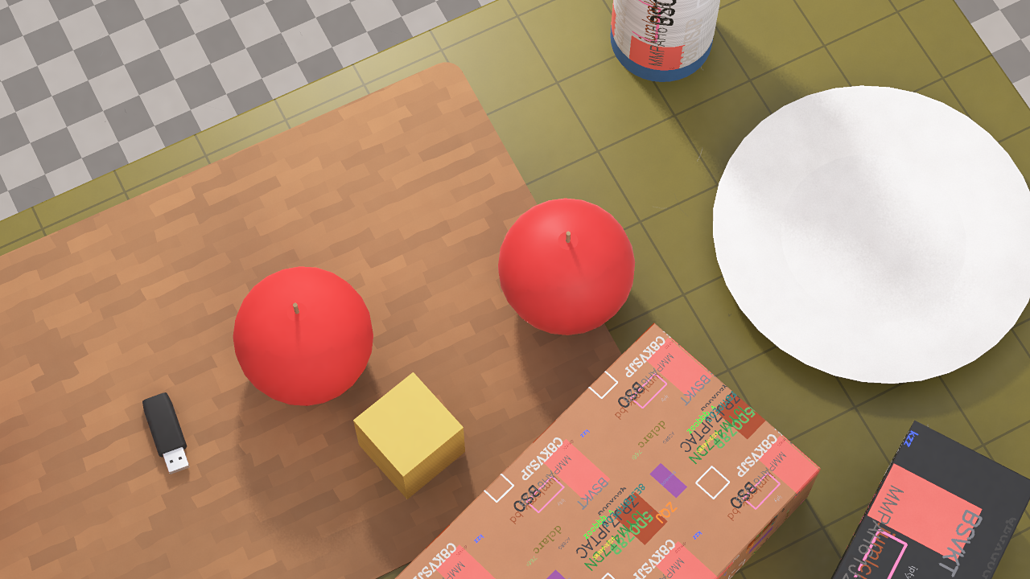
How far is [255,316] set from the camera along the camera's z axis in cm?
110.3

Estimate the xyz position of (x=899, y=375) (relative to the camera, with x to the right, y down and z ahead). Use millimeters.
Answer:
(223, 50, 1147)

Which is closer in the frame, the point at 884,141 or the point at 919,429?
the point at 919,429

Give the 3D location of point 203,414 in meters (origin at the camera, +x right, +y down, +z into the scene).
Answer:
(-0.182, 0.073, 1.151)

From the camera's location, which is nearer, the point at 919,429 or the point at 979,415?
the point at 919,429

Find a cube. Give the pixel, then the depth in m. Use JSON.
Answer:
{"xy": [409, 435], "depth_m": 1.100}

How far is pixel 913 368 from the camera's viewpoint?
1.149m

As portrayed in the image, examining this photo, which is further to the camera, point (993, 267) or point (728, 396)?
point (993, 267)

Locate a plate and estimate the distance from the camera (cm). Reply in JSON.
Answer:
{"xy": [875, 234], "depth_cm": 119.3}

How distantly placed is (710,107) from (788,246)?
106 mm

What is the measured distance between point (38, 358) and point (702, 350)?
15.45 inches

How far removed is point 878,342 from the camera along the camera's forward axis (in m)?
1.159

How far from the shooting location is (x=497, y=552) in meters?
1.063

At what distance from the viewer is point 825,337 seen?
115.9 centimetres

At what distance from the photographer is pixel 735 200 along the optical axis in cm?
119.2

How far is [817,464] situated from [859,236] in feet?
0.480

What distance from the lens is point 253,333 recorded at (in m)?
1.101

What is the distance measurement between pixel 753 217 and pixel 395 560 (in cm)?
29.8

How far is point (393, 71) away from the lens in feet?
4.072
